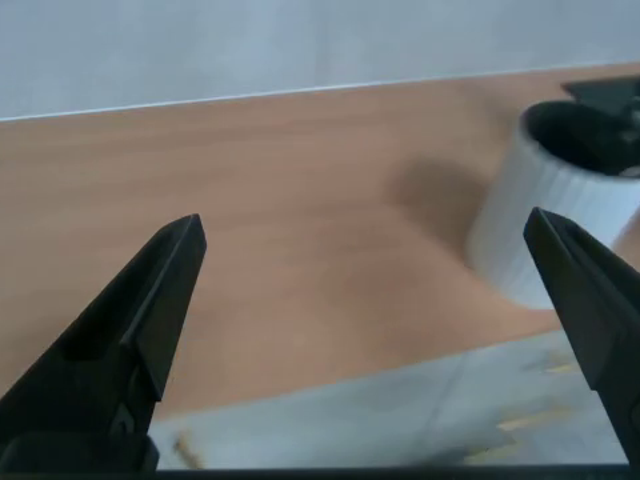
- Estimate the camera's range to the holder located at column 563, row 200. Reply in plain English.
- Approximately 40.8 centimeters.
- How far is the point at column 284, row 442 from me, looking through this camera? Reply in plain English.
- Depth: 62.0 centimeters.
- For this photo, is the point at column 563, row 30 or the point at column 67, row 171 closer to the camera? Reply in plain English.
- That would be the point at column 67, row 171.
- What distance is the point at column 332, row 218 from the camera at? Reply in plain English.
- About 59.6 centimeters from the camera.
- Distance of the point at column 267, row 424 from the lens? Reply in plain English.
- Looks like 52.9 centimeters.
